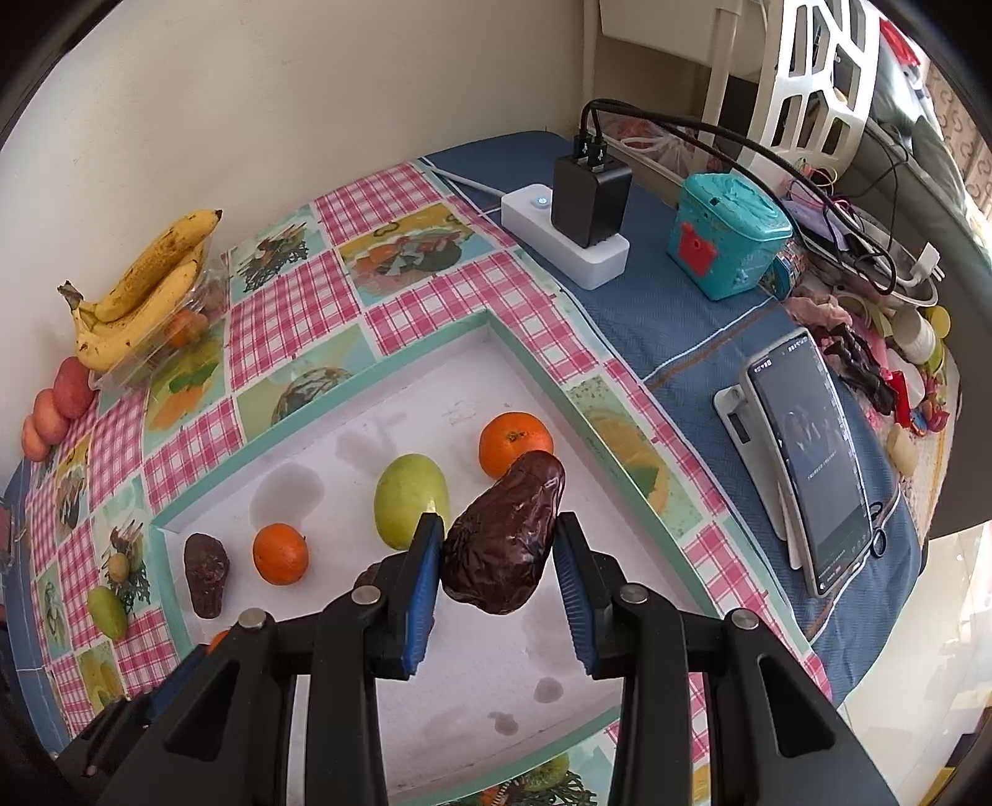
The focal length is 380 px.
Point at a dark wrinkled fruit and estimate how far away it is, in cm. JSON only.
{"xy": [494, 552], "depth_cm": 9.9}
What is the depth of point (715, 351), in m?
0.243
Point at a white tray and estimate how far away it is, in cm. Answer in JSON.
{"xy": [449, 737], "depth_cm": 15.5}
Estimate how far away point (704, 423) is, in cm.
22.3
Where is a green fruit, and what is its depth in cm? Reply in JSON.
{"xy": [411, 488], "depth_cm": 17.8}
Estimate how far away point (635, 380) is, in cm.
24.0
